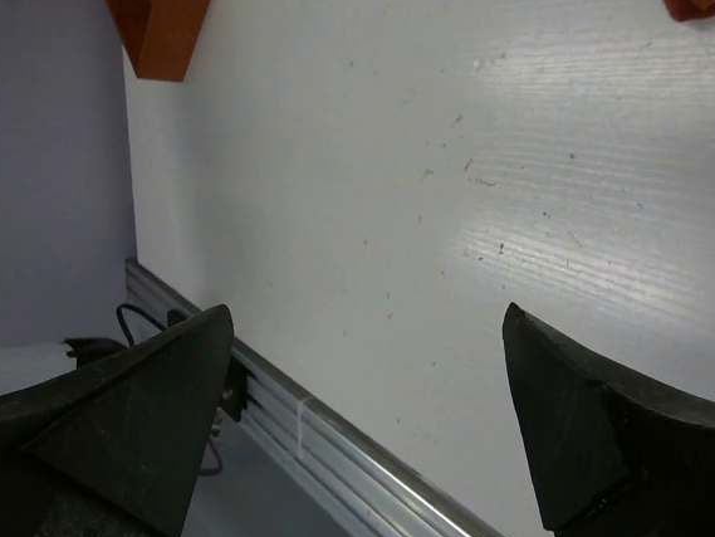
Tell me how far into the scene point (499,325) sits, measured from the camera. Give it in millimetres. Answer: Maybe 282mm.
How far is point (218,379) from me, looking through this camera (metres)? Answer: Close to 0.139m.
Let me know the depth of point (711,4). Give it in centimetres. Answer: Maybe 17.1cm.
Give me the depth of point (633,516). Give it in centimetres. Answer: It's 6.9cm away.
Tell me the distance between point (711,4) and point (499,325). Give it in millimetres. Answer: Estimated: 178mm.
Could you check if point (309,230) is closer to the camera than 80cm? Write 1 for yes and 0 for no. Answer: 1
